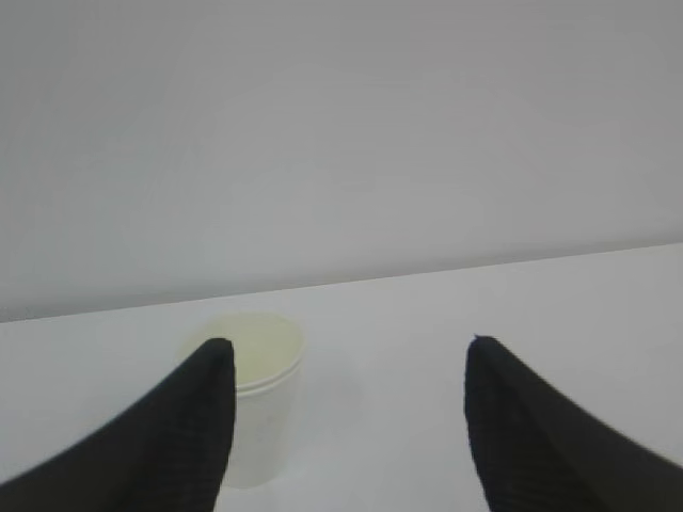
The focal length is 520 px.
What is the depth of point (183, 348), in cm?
30.0
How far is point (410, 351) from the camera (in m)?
0.434
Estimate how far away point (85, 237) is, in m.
0.466
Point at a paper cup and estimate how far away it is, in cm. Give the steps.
Position in the image: (267, 340)
Endpoints: (232, 315), (282, 466)
Size in pixels = sqrt((282 - 232)^2 + (466 - 315)^2) = 159 px
True size: about 9.7 cm
Depth = focal length * true size / size in pixels = 520 * 9.7 / 159 = 31.7 cm
